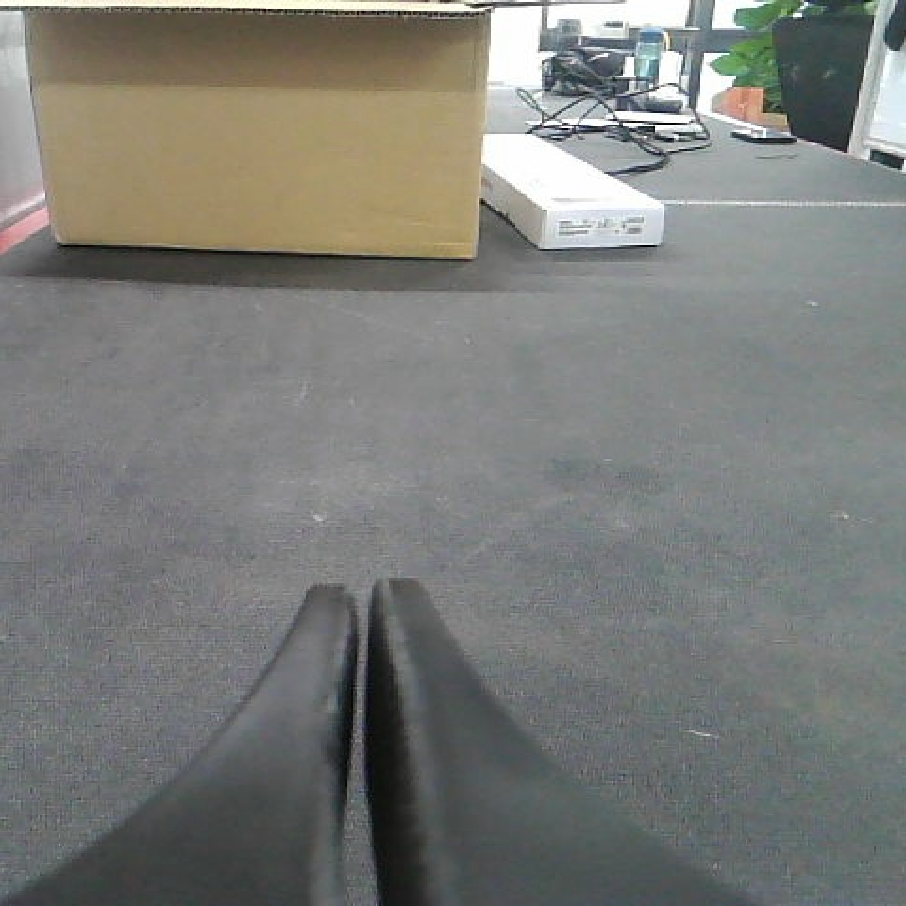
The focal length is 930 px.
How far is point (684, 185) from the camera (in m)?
1.429
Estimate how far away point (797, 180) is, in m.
1.473
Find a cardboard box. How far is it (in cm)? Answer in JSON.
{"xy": [259, 133], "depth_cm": 94.8}
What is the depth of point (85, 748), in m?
0.339
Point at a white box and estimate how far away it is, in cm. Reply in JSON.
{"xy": [569, 199], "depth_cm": 106.6}
